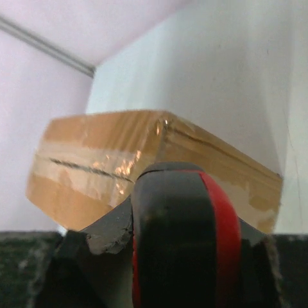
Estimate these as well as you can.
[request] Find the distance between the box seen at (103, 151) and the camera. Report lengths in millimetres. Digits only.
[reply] 282
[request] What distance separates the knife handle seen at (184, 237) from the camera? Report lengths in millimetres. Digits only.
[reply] 59
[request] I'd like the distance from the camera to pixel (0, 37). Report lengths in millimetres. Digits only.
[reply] 840
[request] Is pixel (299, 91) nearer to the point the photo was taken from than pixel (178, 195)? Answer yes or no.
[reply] No
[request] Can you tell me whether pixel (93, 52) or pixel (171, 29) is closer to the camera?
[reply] pixel (171, 29)
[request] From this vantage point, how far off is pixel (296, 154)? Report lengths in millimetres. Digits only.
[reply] 341
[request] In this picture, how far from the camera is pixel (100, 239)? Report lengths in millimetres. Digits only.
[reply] 76
